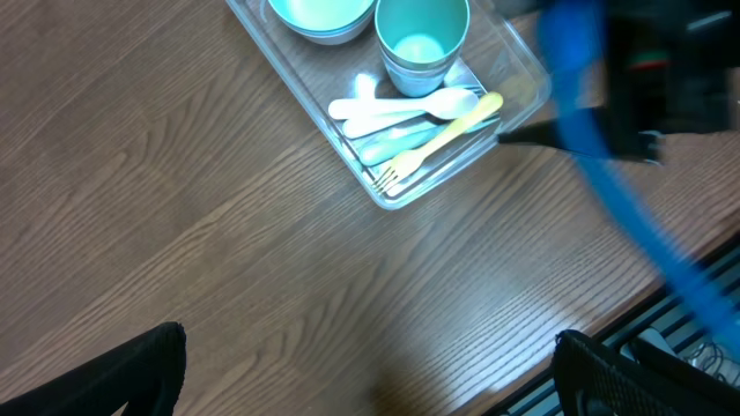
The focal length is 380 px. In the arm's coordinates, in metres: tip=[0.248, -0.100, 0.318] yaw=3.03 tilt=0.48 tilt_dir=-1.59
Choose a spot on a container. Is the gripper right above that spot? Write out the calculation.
Container: at (327, 73)
Spot straight below the gripper: (383, 244)
Gap right in the image: about -0.065 m
Gap up in the image: about 0.194 m
Image right, in the arm's axes = (cos(yaw), sin(yaw)) = (cos(3.03), sin(3.03)) = (-0.994, 0.111)
Image up, in the arm's axes = (-sin(yaw), cos(yaw)) = (-0.111, -0.994)
Move = gap right * image right + gap up * image up = -0.065 * (-0.994, 0.111) + 0.194 * (-0.111, -0.994) = (0.043, -0.200) m
Target = tip + move = (0.248, -0.100) + (0.043, -0.200) = (0.291, -0.300) m
Distance to move = sqrt(0.043^2 + (-0.200)^2) = 0.205 m
Lined up (within 0.02 m)? 0.205 >= 0.02, so no
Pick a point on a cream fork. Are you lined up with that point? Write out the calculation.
Cream fork: at (407, 162)
Spot straight below the gripper: (383, 244)
Gap right in the image: about 0.026 m
Gap up in the image: about 0.091 m
Image right, in the arm's axes = (cos(yaw), sin(yaw)) = (cos(3.03), sin(3.03)) = (-0.994, 0.111)
Image up, in the arm's axes = (-sin(yaw), cos(yaw)) = (-0.111, -0.994)
Move = gap right * image right + gap up * image up = 0.026 * (-0.994, 0.111) + 0.091 * (-0.111, -0.994) = (-0.036, -0.088) m
Target = tip + move = (0.248, -0.100) + (-0.036, -0.088) = (0.212, -0.188) m
Distance to move = sqrt((-0.036)^2 + (-0.088)^2) = 0.095 m
Lined up (within 0.02 m)? 0.095 >= 0.02, so no
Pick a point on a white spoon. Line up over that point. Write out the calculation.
White spoon: at (448, 103)
Spot straight below the gripper: (383, 244)
Gap right in the image: about 0.068 m
Gap up in the image: about 0.151 m
Image right, in the arm's axes = (cos(yaw), sin(yaw)) = (cos(3.03), sin(3.03)) = (-0.994, 0.111)
Image up, in the arm's axes = (-sin(yaw), cos(yaw)) = (-0.111, -0.994)
Move = gap right * image right + gap up * image up = 0.068 * (-0.994, 0.111) + 0.151 * (-0.111, -0.994) = (-0.084, -0.143) m
Target = tip + move = (0.248, -0.100) + (-0.084, -0.143) = (0.164, -0.243) m
Distance to move = sqrt((-0.084)^2 + (-0.143)^2) = 0.166 m
Already lined up (within 0.02 m)? 0.166 >= 0.02, so no
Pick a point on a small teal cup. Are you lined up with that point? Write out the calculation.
Small teal cup: at (422, 27)
Spot straight below the gripper: (383, 244)
Gap right in the image: about 0.036 m
Gap up in the image: about 0.213 m
Image right, in the arm's axes = (cos(yaw), sin(yaw)) = (cos(3.03), sin(3.03)) = (-0.994, 0.111)
Image up, in the arm's axes = (-sin(yaw), cos(yaw)) = (-0.111, -0.994)
Move = gap right * image right + gap up * image up = 0.036 * (-0.994, 0.111) + 0.213 * (-0.111, -0.994) = (-0.059, -0.208) m
Target = tip + move = (0.248, -0.100) + (-0.059, -0.208) = (0.189, -0.308) m
Distance to move = sqrt((-0.059)^2 + (-0.208)^2) = 0.216 m
Lined up (within 0.02 m)? 0.216 >= 0.02, so no
